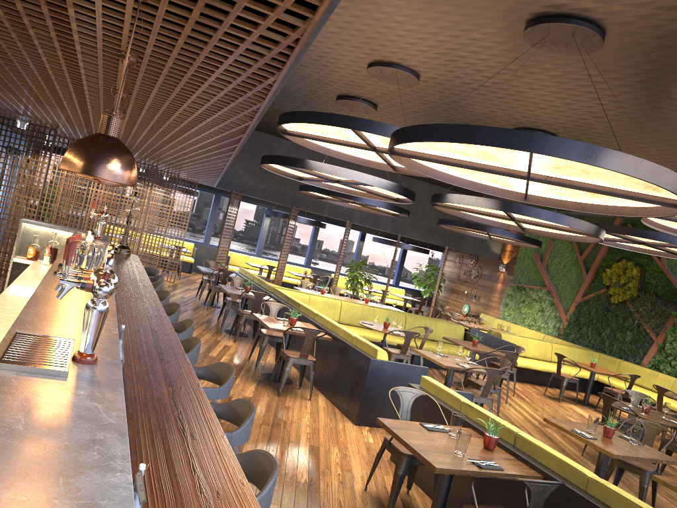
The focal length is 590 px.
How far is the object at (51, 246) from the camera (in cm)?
712.9
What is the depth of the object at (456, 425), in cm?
453.4
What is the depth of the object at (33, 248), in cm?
709.0
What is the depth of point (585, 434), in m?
5.696
